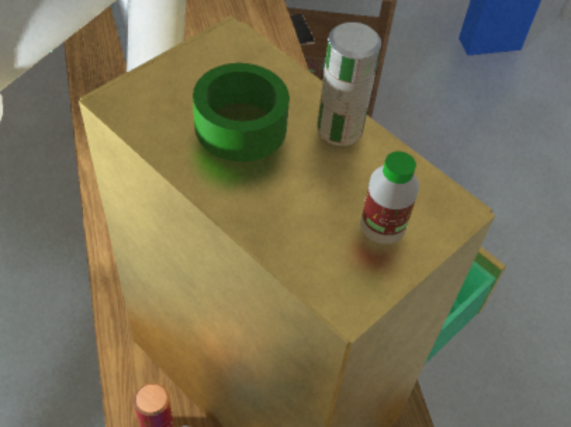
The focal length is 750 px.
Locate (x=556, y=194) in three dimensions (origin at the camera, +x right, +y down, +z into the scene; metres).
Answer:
(0.913, -0.064, 2.523)

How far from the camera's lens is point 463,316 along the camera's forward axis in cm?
114.8

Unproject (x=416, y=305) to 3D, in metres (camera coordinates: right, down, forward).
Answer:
(0.142, 0.100, 0.807)

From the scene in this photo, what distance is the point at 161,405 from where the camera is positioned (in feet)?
3.678

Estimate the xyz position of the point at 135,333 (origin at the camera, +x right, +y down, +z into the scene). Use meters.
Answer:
(-0.256, 0.206, 1.291)

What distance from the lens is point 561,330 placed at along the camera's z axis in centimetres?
219.9

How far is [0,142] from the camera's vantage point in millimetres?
2510

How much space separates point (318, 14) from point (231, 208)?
6.309 ft

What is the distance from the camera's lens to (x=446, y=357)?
83.56 inches

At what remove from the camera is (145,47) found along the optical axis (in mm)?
1109

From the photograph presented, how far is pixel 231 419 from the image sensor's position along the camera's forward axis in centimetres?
114.9

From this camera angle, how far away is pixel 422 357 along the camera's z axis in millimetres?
1046

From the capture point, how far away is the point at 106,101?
2.873 ft
